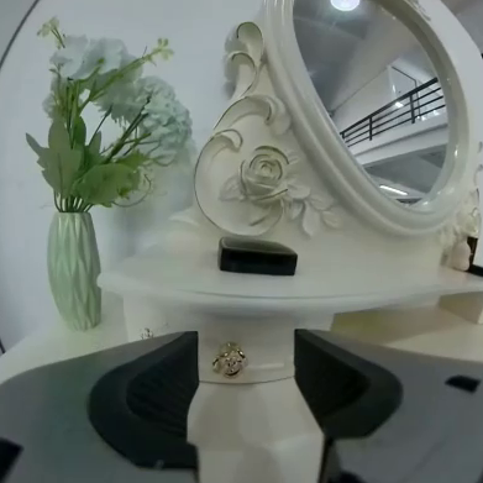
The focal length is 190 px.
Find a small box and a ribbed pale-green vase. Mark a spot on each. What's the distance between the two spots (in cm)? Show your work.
Small box: at (257, 255), depth ≈ 14.7 cm
Ribbed pale-green vase: at (74, 268), depth ≈ 13.9 cm
Gap across the image ≈ 17.2 cm
Depth gap = 14.7 - 13.9 = 0.8 cm
Distance = √(gap across the image² + depth gap²) = √(17.2² + 0.8²) = 17.2 cm
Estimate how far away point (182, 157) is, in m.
0.174
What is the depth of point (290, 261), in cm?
15.0
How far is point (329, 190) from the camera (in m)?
0.241
